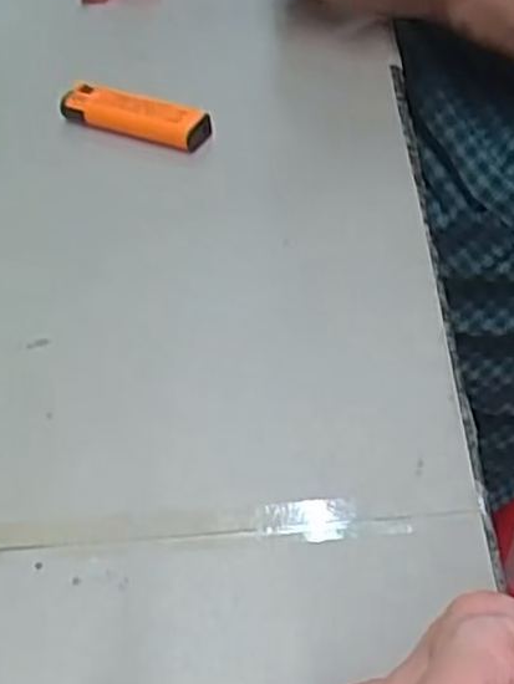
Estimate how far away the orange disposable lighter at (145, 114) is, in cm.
47.7
